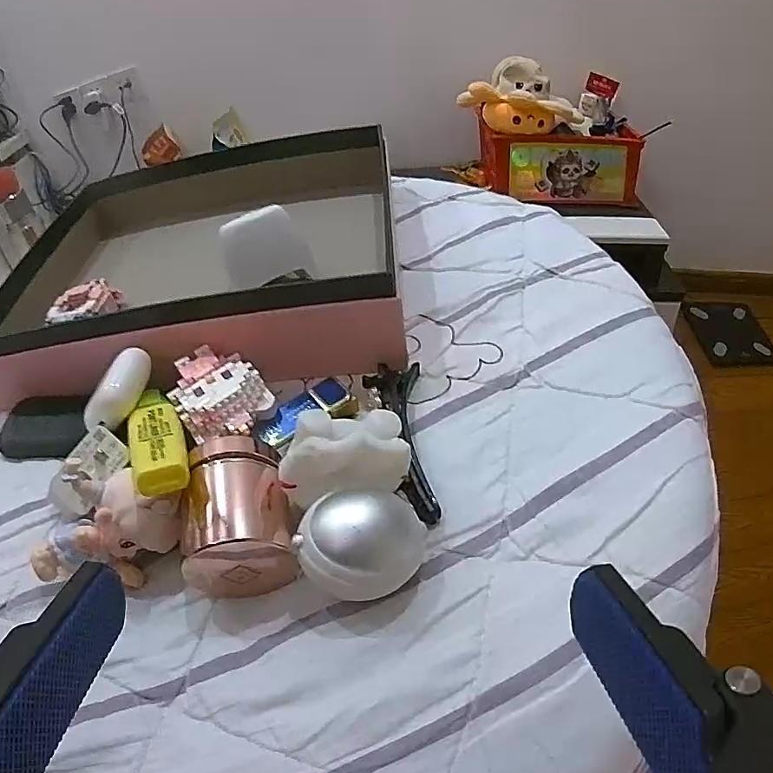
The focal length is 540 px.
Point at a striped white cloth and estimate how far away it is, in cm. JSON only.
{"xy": [442, 691], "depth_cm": 17.0}
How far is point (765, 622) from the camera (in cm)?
71.8
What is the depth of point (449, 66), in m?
1.00
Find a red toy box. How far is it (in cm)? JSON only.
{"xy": [559, 162], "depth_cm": 91.5}
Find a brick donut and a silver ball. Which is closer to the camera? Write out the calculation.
Brick donut: at (88, 303), depth ≈ 34.1 cm
Silver ball: at (361, 544), depth ≈ 18.2 cm
Comparison: 18.2 < 34.1
Answer: silver ball
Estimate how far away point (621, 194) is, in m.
0.94
